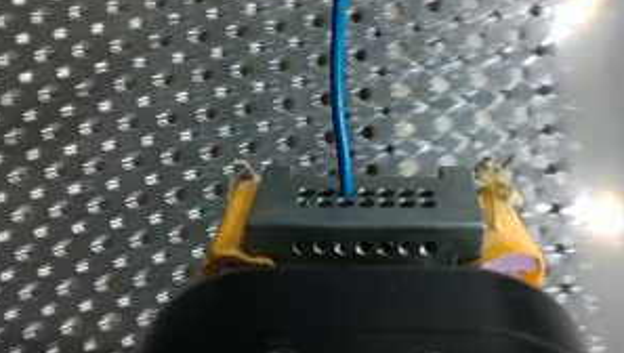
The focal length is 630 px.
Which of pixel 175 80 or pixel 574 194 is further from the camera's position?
pixel 175 80

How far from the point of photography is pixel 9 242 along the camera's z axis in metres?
0.343

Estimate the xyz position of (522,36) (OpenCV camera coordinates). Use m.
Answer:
(0.107, -0.071, 0.313)

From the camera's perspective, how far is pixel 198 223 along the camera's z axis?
0.331m

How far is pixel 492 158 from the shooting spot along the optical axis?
0.315 m

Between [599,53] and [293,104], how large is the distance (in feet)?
0.521

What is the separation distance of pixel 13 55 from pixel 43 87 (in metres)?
0.024

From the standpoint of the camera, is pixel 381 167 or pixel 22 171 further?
pixel 22 171

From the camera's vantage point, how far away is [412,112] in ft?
1.046

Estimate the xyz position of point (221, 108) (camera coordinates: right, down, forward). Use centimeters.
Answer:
(-4.7, -3.5, 33.0)

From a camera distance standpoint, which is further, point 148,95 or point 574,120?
point 148,95

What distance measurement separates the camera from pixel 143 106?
335mm

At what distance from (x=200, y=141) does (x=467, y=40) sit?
14.7cm

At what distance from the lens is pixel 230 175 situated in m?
0.330

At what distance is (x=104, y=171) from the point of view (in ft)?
1.105

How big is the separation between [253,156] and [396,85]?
0.271 ft

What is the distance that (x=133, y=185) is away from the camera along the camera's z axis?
0.335m

